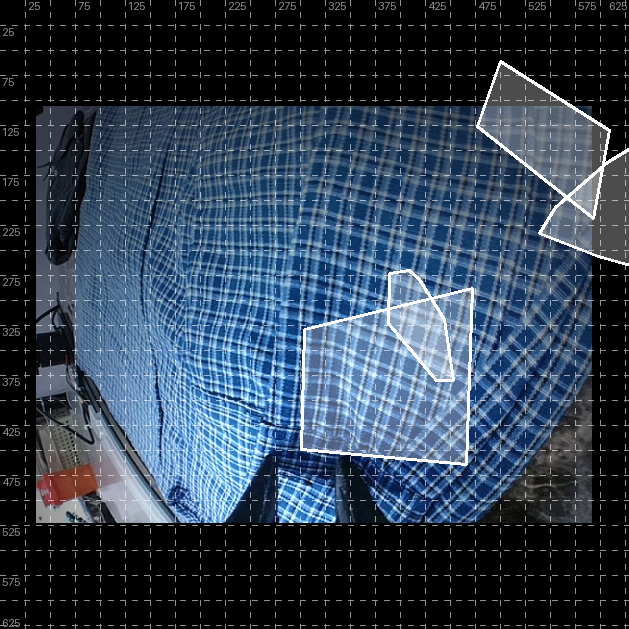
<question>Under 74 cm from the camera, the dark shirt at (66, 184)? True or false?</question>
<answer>True</answer>
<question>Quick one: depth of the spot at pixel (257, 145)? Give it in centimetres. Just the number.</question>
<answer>10.1</answer>
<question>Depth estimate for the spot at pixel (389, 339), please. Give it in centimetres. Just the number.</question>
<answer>8.1</answer>
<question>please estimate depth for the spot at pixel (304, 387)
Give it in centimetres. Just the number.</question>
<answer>9.7</answer>
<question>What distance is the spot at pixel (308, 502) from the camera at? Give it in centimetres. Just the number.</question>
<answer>9.8</answer>
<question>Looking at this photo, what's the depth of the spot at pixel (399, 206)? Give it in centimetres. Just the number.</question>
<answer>7.5</answer>
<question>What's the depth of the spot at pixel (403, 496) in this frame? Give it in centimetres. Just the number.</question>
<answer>8.1</answer>
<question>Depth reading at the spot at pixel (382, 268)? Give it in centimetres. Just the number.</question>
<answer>7.9</answer>
